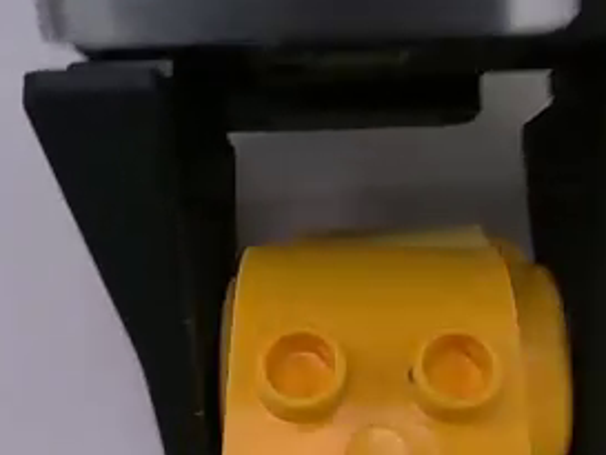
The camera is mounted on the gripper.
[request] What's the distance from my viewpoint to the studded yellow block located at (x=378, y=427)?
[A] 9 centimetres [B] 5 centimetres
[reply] [A]
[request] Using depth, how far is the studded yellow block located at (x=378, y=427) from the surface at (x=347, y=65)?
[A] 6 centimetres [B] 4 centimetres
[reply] [A]
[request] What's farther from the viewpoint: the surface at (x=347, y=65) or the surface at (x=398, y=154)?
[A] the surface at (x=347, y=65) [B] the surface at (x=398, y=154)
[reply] [B]
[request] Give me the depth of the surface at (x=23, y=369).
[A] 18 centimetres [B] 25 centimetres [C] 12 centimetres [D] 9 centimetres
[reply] [A]
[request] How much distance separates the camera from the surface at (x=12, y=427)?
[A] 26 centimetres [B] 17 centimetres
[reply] [B]
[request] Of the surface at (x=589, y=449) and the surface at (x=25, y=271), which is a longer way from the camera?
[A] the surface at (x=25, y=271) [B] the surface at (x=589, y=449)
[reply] [A]
